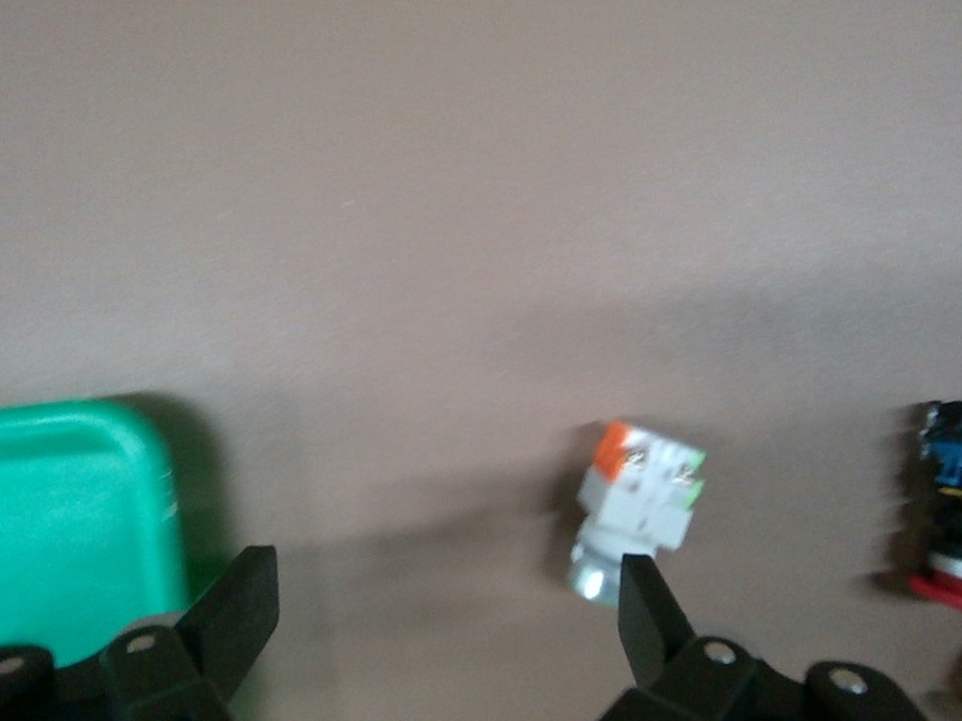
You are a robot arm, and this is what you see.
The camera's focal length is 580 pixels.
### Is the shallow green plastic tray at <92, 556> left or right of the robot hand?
Relative to my fingers, the shallow green plastic tray at <92, 556> is on my left.

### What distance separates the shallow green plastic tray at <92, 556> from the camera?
From the lens, the shallow green plastic tray at <92, 556> is about 8.9 inches away.

